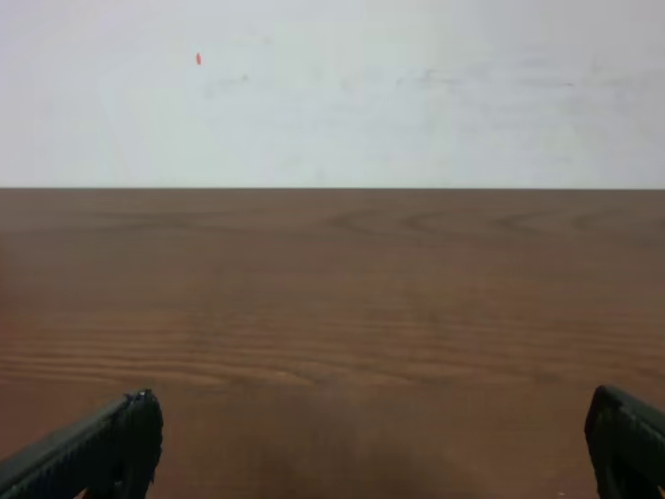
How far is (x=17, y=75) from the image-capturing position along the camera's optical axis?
1.908ft

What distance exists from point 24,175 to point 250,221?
13.77 inches

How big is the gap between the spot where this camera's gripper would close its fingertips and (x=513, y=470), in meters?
0.213

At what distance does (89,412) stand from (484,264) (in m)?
0.357

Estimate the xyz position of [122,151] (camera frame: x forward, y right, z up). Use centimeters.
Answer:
(62.3, -28.0, 13.1)

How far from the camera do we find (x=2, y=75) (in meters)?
0.583

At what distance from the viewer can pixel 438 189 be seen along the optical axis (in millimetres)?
615

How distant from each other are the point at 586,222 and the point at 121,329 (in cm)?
50.6

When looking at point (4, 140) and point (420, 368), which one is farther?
point (4, 140)

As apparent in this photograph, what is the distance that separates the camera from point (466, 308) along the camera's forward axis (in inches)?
15.30

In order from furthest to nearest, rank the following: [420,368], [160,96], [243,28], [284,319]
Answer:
[160,96]
[243,28]
[284,319]
[420,368]

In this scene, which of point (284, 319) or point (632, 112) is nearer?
point (284, 319)

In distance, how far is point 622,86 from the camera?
0.534 metres

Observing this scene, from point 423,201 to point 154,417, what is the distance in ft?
1.699

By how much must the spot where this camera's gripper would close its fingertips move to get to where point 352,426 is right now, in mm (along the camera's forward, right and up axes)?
(195, 7, -80)

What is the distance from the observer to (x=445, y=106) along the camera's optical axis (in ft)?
1.846

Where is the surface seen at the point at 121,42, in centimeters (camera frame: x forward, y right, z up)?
(55.3, -25.1, 24.7)

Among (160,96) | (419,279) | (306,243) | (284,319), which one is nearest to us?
(284,319)

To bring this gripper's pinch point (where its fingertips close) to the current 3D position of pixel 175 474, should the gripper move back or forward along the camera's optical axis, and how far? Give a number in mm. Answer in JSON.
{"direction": "forward", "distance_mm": 173}

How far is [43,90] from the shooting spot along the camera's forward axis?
1.933 ft

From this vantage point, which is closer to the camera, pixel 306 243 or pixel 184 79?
pixel 306 243

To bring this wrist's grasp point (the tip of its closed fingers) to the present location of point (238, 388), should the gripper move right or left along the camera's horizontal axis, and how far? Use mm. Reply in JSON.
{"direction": "left", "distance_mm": 72}

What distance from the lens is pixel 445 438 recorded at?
0.277m

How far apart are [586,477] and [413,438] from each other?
0.102m

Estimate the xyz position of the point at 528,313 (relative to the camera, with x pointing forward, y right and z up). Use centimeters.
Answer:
(37.7, 17.0, -5.6)

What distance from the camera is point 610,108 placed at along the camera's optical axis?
0.549m

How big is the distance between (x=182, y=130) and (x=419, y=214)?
1.072 ft
